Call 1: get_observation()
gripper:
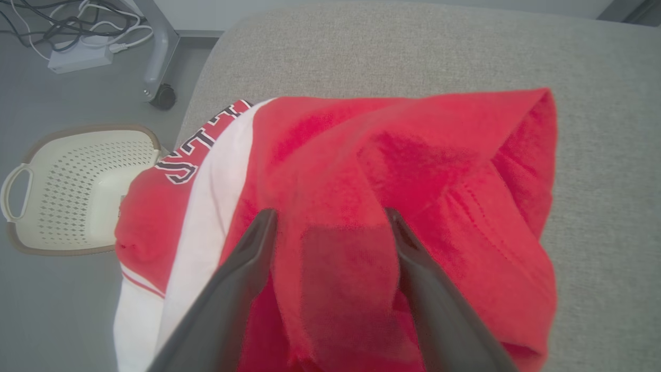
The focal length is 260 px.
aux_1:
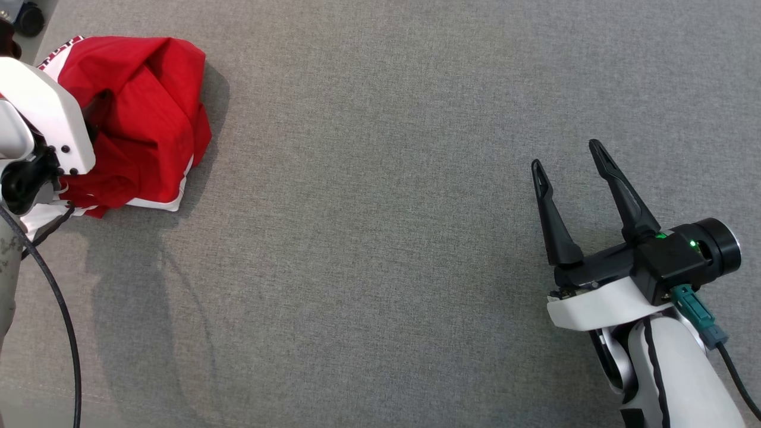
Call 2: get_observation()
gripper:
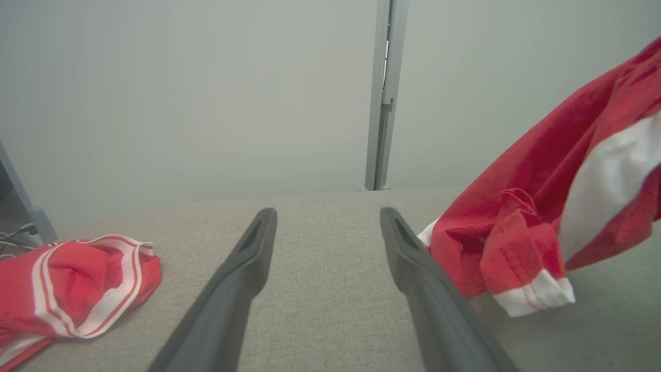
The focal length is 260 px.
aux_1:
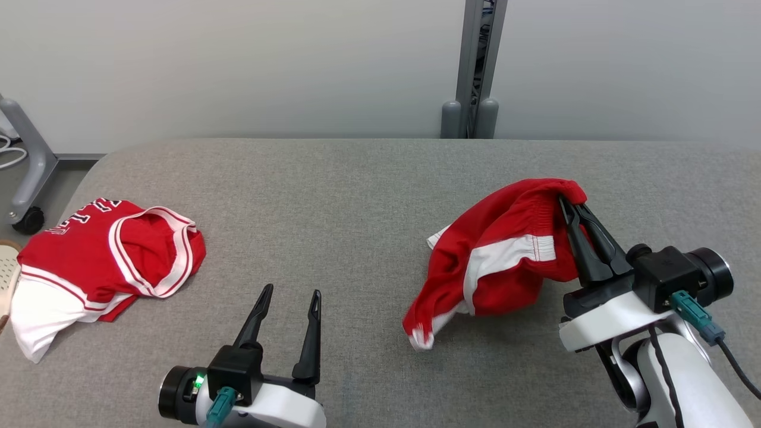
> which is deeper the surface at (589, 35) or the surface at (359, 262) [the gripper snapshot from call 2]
The surface at (589, 35).
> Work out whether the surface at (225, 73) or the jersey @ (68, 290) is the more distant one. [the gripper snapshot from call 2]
The surface at (225, 73) is the farther one.
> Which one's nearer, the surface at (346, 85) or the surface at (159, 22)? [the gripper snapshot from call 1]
The surface at (346, 85) is closer to the camera.
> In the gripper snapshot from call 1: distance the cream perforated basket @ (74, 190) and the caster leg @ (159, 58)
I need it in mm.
About 356 millimeters.
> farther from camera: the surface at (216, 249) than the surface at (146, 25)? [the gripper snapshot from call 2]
Nope
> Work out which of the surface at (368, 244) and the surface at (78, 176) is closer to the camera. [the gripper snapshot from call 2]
The surface at (368, 244), by the look of it.
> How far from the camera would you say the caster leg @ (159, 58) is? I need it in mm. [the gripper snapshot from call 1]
Somewhere near 610 millimeters.
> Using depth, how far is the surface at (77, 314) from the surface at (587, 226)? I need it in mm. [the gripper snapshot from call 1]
About 819 millimeters, straight-line.
